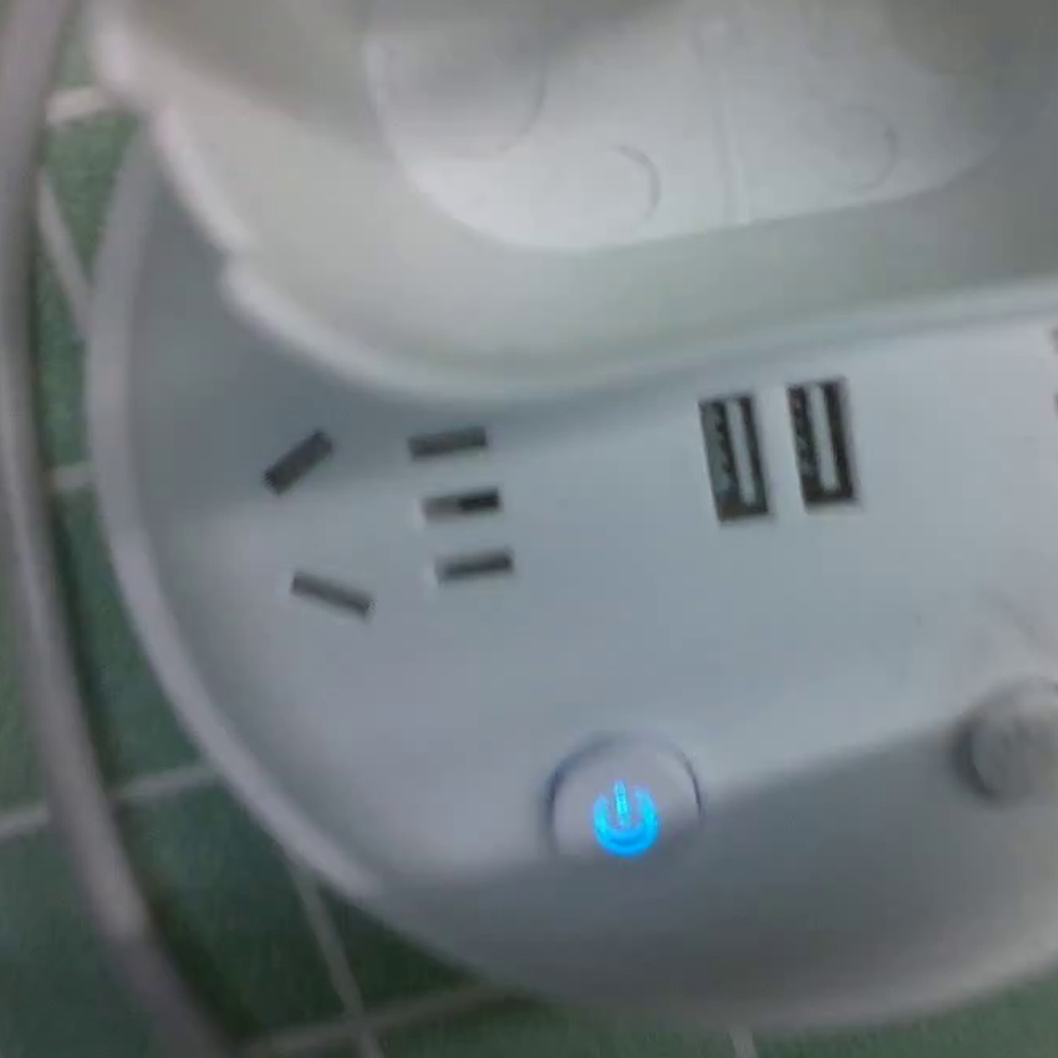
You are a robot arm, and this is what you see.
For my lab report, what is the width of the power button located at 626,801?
1.5 cm

